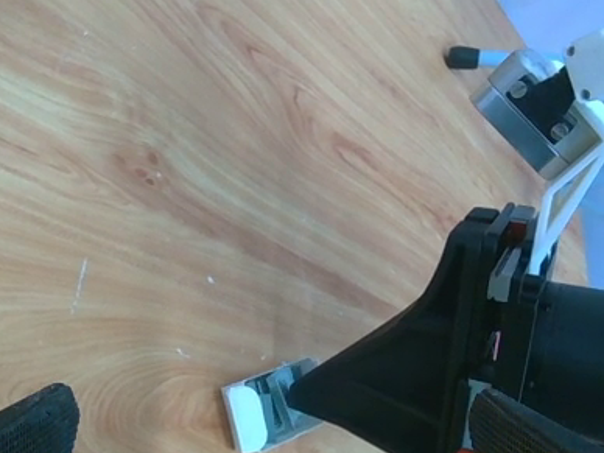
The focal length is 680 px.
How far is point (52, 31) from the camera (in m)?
0.26
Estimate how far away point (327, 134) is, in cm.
40.9
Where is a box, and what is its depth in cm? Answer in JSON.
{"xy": [263, 411], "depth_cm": 30.0}
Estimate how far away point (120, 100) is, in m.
0.28
